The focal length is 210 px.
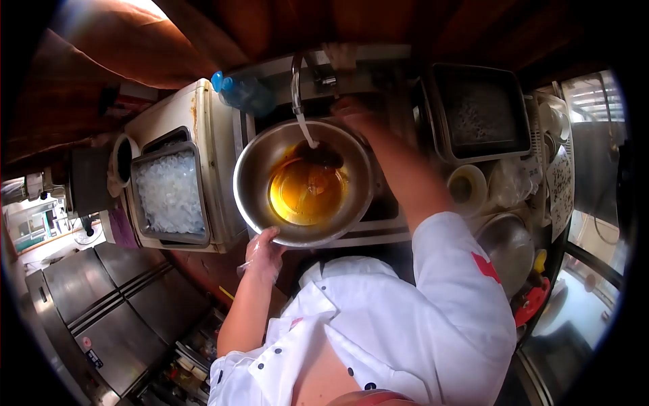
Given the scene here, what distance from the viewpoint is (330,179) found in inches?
27.09

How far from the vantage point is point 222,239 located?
0.62 m

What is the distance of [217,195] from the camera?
2.055ft

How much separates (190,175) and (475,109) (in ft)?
2.83

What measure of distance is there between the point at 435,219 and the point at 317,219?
0.41 m

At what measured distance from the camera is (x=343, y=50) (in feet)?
1.49

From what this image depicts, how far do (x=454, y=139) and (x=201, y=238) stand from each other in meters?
0.78

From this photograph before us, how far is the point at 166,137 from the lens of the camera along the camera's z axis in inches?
21.32

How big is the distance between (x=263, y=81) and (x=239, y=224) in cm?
50.1

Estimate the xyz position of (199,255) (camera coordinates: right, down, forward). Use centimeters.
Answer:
(-116.7, 60.9, 174.7)

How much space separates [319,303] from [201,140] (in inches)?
22.38

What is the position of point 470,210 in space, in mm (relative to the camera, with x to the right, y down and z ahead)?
(489, 54, 528)

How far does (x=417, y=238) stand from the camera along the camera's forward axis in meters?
0.29

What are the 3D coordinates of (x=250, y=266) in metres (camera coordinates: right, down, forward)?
(-0.147, 0.159, 0.420)

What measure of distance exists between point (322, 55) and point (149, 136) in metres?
0.66

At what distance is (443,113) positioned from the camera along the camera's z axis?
429 mm

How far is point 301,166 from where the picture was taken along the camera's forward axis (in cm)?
71.0

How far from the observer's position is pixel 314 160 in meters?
0.71
